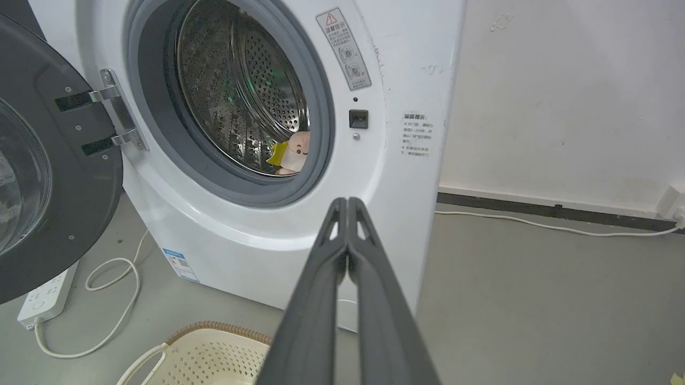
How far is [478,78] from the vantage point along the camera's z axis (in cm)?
67.0

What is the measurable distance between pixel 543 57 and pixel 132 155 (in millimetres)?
890

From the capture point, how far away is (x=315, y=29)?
0.288m

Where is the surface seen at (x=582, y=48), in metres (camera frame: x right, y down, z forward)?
(0.525, -0.353, 0.567)

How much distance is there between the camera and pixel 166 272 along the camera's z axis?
2.630 feet

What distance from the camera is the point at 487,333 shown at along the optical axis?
573 mm

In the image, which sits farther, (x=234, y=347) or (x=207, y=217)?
(x=207, y=217)

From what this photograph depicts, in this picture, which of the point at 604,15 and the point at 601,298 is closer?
the point at 604,15

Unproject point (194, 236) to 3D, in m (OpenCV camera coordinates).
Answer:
(-0.314, 0.056, 0.558)

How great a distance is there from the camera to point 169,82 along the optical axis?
0.468m

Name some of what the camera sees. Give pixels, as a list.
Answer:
- white cable (535, 224)

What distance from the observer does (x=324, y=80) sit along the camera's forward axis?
317mm

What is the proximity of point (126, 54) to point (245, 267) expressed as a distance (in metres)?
0.407

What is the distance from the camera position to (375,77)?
0.958 feet

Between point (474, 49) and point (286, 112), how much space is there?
18.91 inches

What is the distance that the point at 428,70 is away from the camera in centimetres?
26.0

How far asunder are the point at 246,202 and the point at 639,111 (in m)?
0.897

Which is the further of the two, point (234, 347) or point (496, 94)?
point (496, 94)
